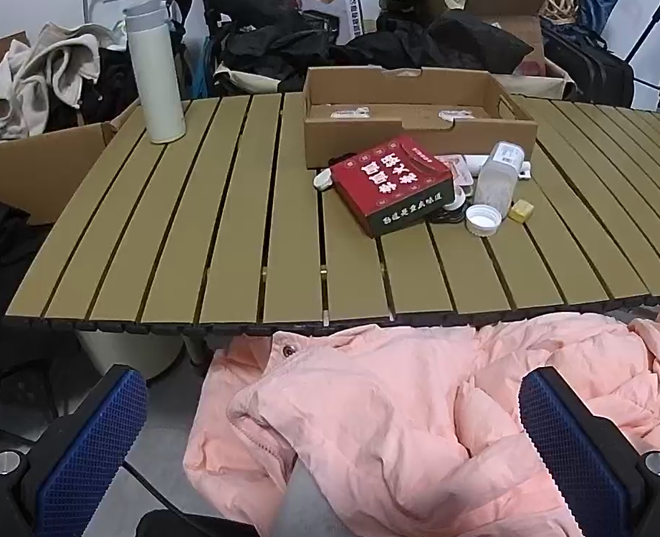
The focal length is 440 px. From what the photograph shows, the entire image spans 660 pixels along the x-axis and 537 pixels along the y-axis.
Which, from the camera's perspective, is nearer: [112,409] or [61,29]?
[112,409]

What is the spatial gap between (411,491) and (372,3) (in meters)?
1.21

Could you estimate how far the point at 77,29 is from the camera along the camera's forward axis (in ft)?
2.37

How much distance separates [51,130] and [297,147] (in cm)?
53.3

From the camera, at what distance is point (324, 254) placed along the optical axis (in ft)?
1.45

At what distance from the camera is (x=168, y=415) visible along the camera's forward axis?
81.5cm

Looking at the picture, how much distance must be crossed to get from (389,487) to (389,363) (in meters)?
0.10

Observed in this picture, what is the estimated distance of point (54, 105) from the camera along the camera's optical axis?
0.69 meters

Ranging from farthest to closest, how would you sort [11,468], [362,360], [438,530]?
1. [362,360]
2. [438,530]
3. [11,468]

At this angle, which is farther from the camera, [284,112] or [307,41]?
[307,41]

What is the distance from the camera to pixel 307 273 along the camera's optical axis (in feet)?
1.38

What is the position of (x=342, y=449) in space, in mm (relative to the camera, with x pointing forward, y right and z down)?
(262, 8, 115)

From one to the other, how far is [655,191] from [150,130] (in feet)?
2.54

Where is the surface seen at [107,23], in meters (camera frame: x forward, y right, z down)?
(1.016, -0.649, -0.700)

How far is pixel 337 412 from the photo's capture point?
0.929ft

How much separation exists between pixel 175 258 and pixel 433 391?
287 millimetres

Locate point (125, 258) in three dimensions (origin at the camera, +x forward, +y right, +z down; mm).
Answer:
(439, -220, -9)

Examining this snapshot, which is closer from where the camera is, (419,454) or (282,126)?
(419,454)

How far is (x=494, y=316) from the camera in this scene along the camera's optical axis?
0.38 meters

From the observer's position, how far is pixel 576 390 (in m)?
0.25

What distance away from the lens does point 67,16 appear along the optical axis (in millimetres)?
978

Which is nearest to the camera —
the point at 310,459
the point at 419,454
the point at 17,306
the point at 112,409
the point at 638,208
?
the point at 112,409

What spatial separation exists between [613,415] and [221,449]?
12.47 inches
